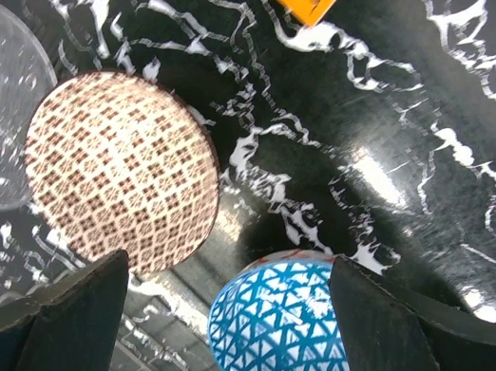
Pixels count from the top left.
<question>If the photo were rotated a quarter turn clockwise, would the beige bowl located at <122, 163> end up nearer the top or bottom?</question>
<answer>Top.</answer>
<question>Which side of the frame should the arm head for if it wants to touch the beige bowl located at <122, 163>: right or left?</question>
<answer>Left.</answer>
